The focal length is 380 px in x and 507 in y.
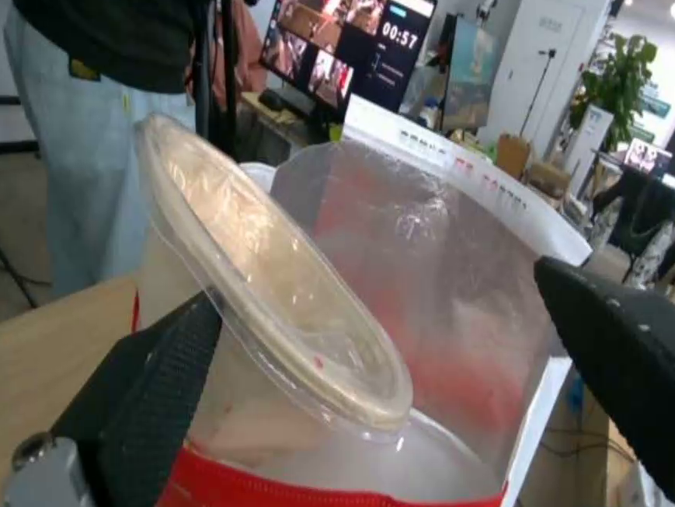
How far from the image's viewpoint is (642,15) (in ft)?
13.115

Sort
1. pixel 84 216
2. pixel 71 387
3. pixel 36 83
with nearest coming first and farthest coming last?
pixel 71 387
pixel 36 83
pixel 84 216

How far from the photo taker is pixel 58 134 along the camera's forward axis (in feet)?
2.273

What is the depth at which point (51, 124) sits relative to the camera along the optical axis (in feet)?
2.256

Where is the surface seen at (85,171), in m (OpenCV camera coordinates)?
(-0.487, -0.119, 0.734)

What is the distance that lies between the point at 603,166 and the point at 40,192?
144.79 inches

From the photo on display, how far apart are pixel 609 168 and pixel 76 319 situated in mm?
3437

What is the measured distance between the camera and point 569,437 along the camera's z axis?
1.520m

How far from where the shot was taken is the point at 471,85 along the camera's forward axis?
5.515ft

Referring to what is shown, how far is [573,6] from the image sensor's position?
12.241ft

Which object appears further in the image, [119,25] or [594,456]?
[594,456]

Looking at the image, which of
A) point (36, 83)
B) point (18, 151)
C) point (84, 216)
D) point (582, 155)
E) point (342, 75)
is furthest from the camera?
point (582, 155)

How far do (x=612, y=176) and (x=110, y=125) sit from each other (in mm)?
3367

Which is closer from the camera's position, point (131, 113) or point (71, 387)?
point (71, 387)

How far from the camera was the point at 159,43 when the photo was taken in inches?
29.19

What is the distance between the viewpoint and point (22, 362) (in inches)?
17.00

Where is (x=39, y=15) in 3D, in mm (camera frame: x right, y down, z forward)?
(-523, -314, 666)

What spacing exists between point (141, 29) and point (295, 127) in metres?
0.641

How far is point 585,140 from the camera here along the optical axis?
11.851 ft

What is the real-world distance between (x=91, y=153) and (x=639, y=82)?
184.17 inches

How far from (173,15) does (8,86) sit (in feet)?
5.596

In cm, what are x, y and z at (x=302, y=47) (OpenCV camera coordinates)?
(-11.6, -51.8, 126.9)

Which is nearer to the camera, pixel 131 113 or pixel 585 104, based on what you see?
pixel 131 113
